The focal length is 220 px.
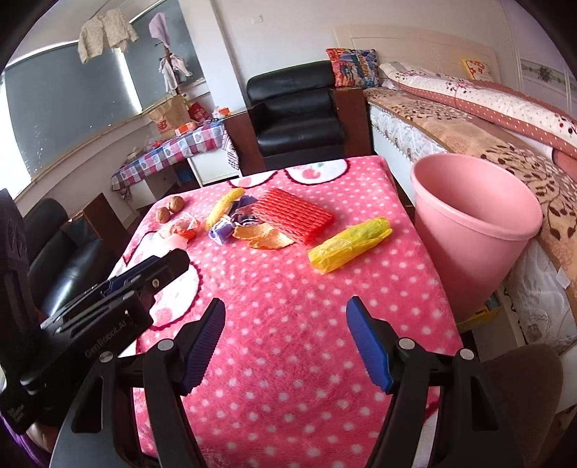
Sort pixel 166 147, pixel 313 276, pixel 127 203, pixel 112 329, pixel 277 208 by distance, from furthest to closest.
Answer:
pixel 127 203 > pixel 166 147 > pixel 277 208 > pixel 313 276 > pixel 112 329

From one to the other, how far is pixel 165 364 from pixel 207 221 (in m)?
0.292

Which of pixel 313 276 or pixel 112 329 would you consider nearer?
pixel 112 329

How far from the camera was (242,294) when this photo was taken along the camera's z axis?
238mm

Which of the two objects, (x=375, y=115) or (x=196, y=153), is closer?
(x=375, y=115)

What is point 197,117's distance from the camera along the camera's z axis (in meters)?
1.778

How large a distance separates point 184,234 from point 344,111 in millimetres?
1261

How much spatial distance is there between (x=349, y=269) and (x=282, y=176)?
0.253 m

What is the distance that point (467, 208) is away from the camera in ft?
1.068

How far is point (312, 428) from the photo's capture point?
0.119 meters

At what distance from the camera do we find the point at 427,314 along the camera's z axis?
15.4cm

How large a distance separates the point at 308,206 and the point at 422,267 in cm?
15.8

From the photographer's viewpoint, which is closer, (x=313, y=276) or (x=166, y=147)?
(x=313, y=276)

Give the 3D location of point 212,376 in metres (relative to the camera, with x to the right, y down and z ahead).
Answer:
(-0.067, 0.120, 0.168)

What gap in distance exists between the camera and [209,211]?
39.9 centimetres

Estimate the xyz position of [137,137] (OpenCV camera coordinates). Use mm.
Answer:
(-1638, -1178, 1832)

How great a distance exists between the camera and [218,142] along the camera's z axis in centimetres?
139.3

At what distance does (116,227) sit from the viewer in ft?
3.288

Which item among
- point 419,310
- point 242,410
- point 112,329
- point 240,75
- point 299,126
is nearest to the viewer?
point 112,329

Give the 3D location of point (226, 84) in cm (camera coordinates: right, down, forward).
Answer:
(-54.2, -144.9, 156.7)

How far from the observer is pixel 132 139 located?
1768 millimetres

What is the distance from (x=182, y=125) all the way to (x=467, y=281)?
214.6 cm
